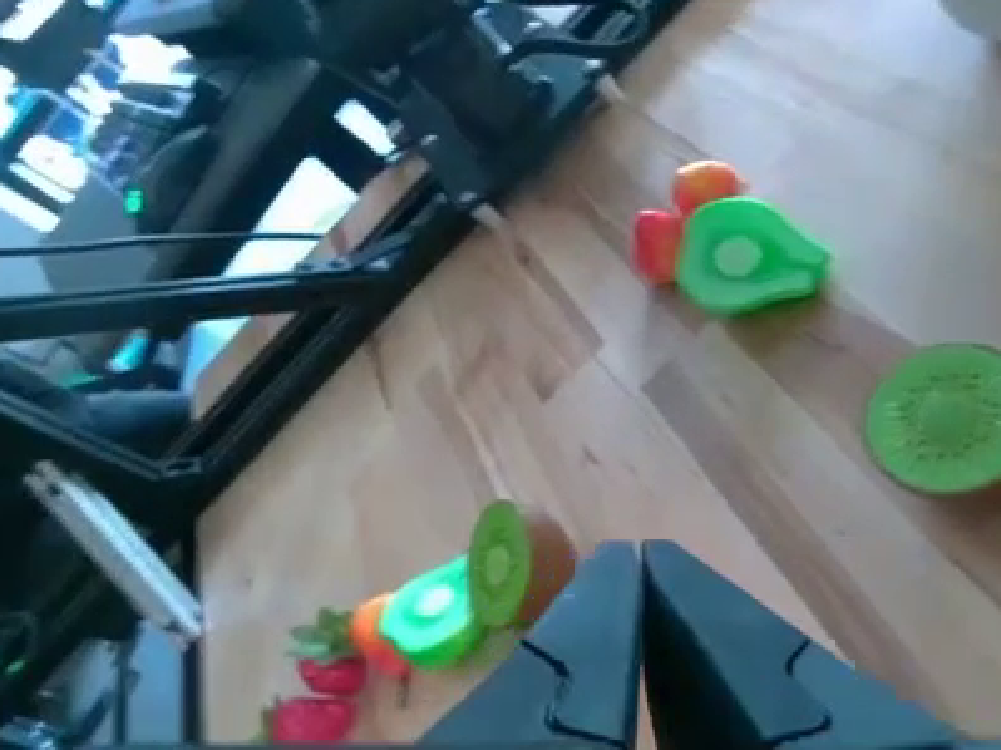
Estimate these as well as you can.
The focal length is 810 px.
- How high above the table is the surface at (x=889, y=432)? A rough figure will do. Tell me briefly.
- Measured up from the table, the surface at (x=889, y=432) is at 3 cm.
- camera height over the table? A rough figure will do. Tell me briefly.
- The camera is 25 cm above the table.
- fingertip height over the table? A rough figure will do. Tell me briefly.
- The fingertips are 16 cm off the table.
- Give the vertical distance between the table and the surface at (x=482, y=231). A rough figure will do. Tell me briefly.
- Measured up from the table, the surface at (x=482, y=231) is at 0 cm.
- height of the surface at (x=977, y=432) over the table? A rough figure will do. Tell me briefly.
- The surface at (x=977, y=432) is 3 cm above the table.
